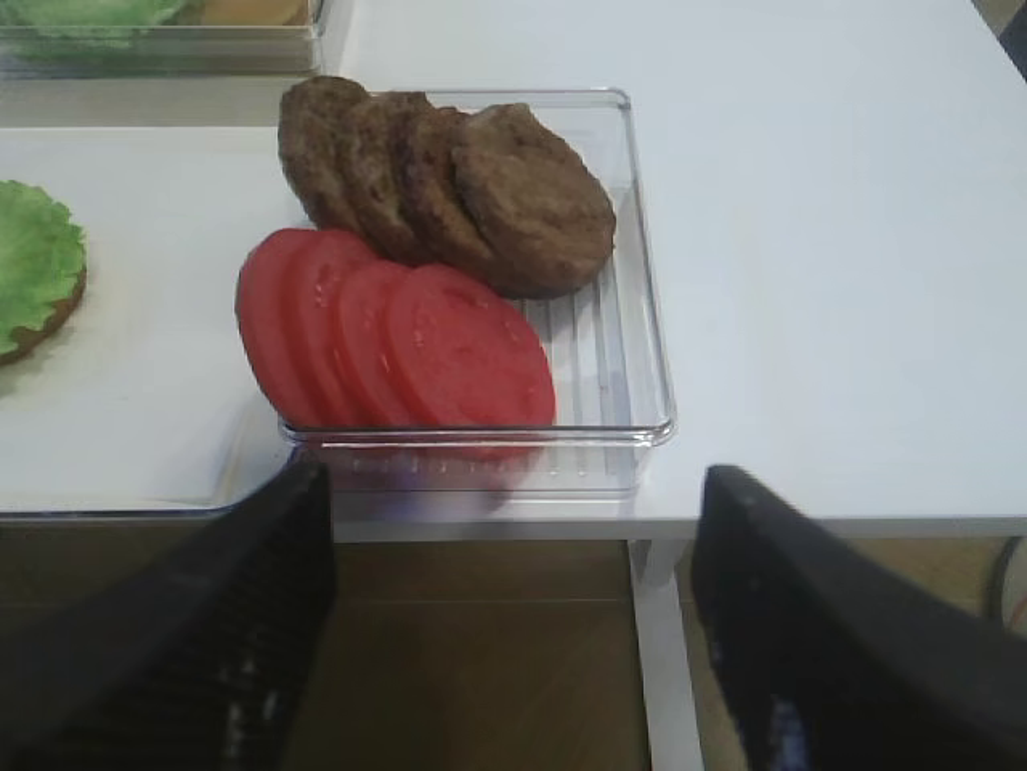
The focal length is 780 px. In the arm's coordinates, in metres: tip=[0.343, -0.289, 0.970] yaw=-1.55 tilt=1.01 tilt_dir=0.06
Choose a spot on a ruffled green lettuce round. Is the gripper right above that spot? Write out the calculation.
Ruffled green lettuce round: at (40, 240)
Going straight down, the gripper lands at: (544, 731)
Offset right in the picture ≈ -0.216 m
Offset up in the picture ≈ 0.195 m
Picture right, in the arm's axes = (cos(yaw), sin(yaw)) = (cos(-1.55), sin(-1.55)) = (0.021, -1.000)
Picture up, in the arm's axes = (-sin(yaw), cos(yaw)) = (1.000, 0.021)
Move = offset right × picture right + offset up × picture up = -0.216 × (0.021, -1.000) + 0.195 × (1.000, 0.021) = (0.190, 0.220) m
Goal = tip + move = (0.343, -0.289) + (0.190, 0.220) = (0.533, -0.069) m
Distance to move = √(0.190² + 0.220²) = 0.291 m
Lined up (within 0.02 m)? 0.291 ≥ 0.02, so no
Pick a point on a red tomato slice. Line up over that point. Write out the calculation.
Red tomato slice: at (469, 357)
Going straight down, the gripper lands at: (544, 731)
Offset right in the picture ≈ -0.025 m
Offset up in the picture ≈ 0.124 m
Picture right, in the arm's axes = (cos(yaw), sin(yaw)) = (cos(-1.55), sin(-1.55)) = (0.021, -1.000)
Picture up, in the arm's axes = (-sin(yaw), cos(yaw)) = (1.000, 0.021)
Move = offset right × picture right + offset up × picture up = -0.025 × (0.021, -1.000) + 0.124 × (1.000, 0.021) = (0.123, 0.028) m
Goal = tip + move = (0.343, -0.289) + (0.123, 0.028) = (0.466, -0.261) m
Distance to move = √(0.123² + 0.028²) = 0.126 m
Lined up already (within 0.02 m)? 0.126 ≥ 0.02, so no
